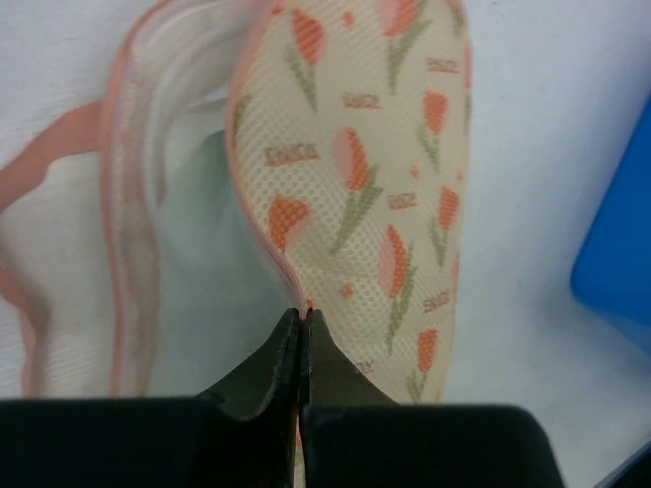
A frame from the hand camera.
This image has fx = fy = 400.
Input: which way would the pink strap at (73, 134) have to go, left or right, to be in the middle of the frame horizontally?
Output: Right.
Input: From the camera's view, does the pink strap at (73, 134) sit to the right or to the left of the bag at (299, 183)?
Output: Left.
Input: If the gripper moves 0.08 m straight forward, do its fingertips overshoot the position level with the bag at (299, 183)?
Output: Yep.
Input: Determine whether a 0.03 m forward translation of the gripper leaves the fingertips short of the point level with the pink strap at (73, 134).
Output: Yep.
